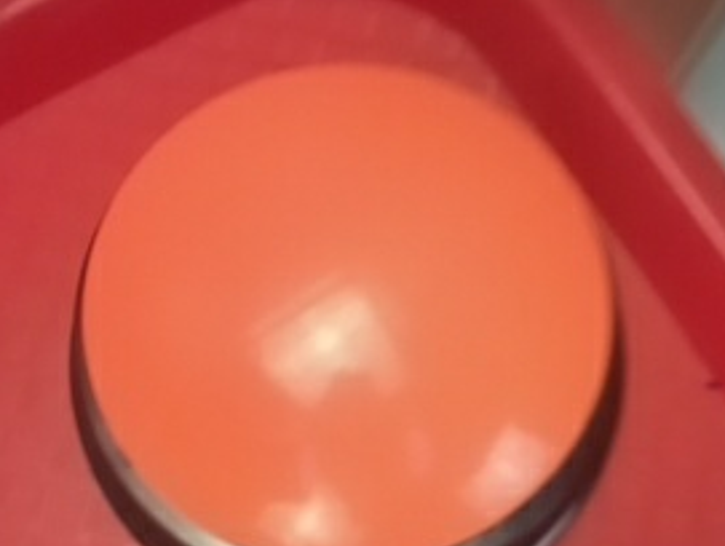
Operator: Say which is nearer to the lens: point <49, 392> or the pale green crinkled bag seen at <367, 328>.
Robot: pale green crinkled bag not visible
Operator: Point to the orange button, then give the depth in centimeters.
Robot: <346, 330>, 11.4 centimeters
